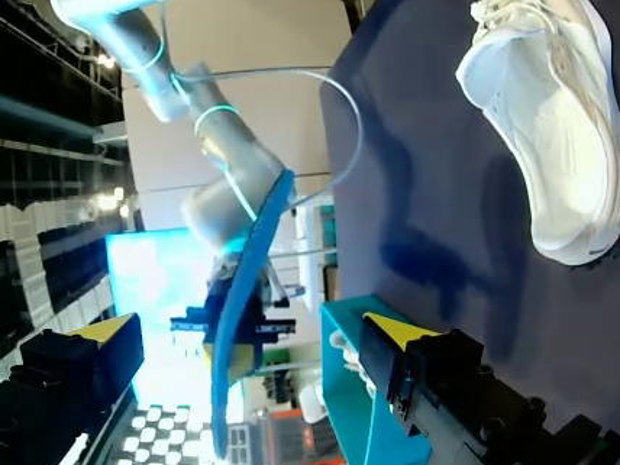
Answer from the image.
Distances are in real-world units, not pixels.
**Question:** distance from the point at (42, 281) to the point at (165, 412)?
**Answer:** A string stretched from the point at (42, 281) to the point at (165, 412) would measure 438 cm.

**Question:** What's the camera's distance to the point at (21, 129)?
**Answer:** In this image, the depth of the point at (21, 129) is roughly 320 cm.

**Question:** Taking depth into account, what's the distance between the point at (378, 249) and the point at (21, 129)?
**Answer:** Straight-line distance, the point at (378, 249) to the point at (21, 129): 580 cm.

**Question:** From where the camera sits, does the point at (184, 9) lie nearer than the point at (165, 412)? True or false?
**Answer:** True.

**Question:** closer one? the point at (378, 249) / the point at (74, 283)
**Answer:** In the comparison between the point at (378, 249) and the point at (74, 283), the closer to the camera is the point at (378, 249).

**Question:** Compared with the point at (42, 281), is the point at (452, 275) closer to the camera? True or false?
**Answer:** True.

